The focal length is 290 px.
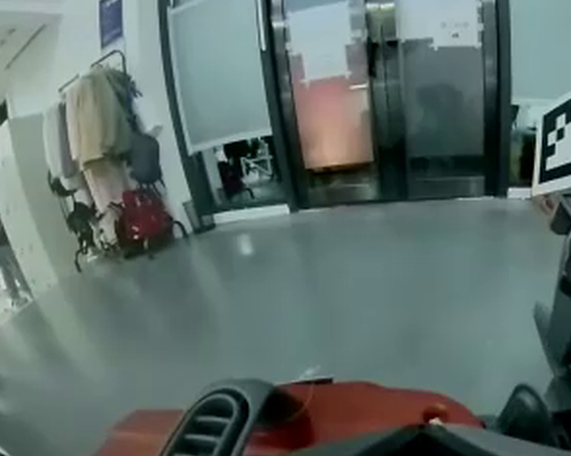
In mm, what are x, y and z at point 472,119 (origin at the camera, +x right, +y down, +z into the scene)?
(1199, -816, 1699)

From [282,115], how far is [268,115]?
97mm

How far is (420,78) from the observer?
177.9cm

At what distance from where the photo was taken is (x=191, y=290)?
1.493 m

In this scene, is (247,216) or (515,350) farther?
(247,216)

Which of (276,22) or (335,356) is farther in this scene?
(276,22)

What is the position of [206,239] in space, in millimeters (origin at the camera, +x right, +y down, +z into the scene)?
(-574, 77, 2296)

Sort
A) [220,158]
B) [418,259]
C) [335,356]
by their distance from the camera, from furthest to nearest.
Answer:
[220,158]
[418,259]
[335,356]

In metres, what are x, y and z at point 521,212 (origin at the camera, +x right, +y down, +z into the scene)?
(1.391, -0.153, 1.386)

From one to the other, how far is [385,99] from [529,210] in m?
1.243

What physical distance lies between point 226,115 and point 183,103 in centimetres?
42.8

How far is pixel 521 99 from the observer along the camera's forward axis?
152.4cm

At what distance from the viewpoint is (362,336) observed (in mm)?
790

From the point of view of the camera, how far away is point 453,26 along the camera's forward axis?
61.95 inches

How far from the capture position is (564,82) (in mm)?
1344

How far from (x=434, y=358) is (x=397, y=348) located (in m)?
0.109

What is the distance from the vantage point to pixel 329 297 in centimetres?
105.9

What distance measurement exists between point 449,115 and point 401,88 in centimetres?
38.5

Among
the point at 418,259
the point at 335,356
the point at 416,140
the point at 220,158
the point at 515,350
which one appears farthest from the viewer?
the point at 220,158

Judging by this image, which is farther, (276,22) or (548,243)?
(276,22)

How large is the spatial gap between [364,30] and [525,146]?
1.405 meters

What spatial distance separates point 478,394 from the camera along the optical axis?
17.89 inches

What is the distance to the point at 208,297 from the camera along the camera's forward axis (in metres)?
1.351
